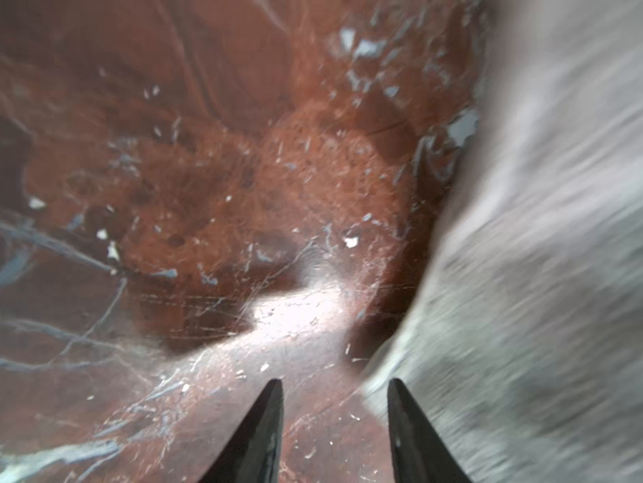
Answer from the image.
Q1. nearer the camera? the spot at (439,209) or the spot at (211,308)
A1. The spot at (211,308)

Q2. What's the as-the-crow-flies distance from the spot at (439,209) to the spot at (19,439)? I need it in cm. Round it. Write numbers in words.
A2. Eighteen centimetres

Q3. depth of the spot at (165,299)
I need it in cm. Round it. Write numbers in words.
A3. Ten centimetres

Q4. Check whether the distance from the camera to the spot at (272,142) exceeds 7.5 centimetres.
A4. Yep

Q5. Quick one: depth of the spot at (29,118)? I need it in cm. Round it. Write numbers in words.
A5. Seven centimetres

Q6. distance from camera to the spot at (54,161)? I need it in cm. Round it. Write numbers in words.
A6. Eight centimetres

